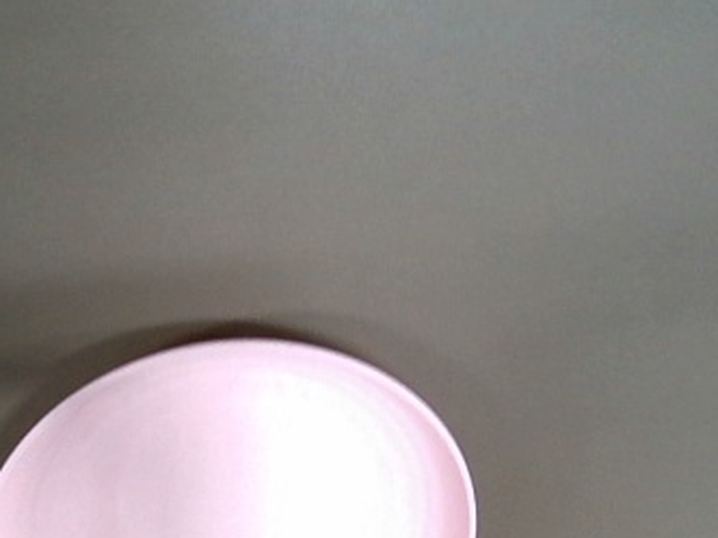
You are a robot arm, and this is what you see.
### What's the range from the camera to pixel (310,467)? No need to be exact.
roughly 13 inches

### Depth reading at pixel (559,46)? No need to be exact.
roughly 12 inches

### Would you say pixel (124,87) or pixel (466,271) is farther from the camera?
pixel (466,271)

### Looking at this photo, what's the depth of pixel (688,5)? No need to be exact.
roughly 12 inches

### Tell me how far into the scene pixel (355,439) sits, measured from the camera. No need to be exact.
roughly 13 inches

### Depth estimate for pixel (104,515), please. No need to be exact.
roughly 13 inches

### In three-dimensional space, how far apart are pixel (688,5) and pixel (466,271)? No need to be exact.
roughly 5 inches

